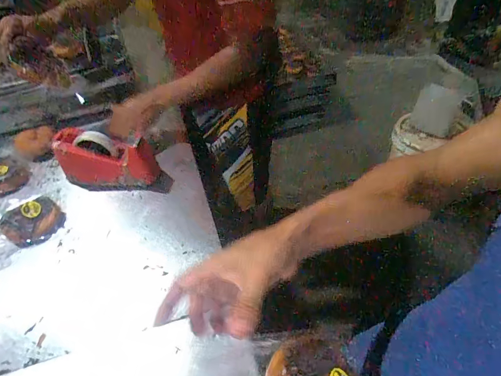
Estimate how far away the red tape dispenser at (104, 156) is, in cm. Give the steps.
Endpoints: (56, 160), (171, 177)
Physical size ≈ 25.1 cm
Size in the image = sqrt((171 - 56)^2 + (177 - 160)^2) = 116 px
Focal length ≈ 330 px
Depth = focal length * physical size / size in the image = 330 * 25.1 / 116 = 71.4 cm
